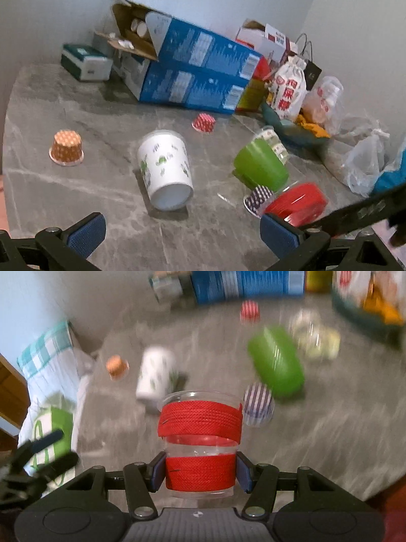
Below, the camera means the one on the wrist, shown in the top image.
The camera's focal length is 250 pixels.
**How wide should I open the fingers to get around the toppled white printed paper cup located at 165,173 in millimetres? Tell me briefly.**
Approximately 60 millimetres.

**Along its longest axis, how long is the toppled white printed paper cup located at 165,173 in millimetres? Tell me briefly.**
About 103 millimetres, I think.

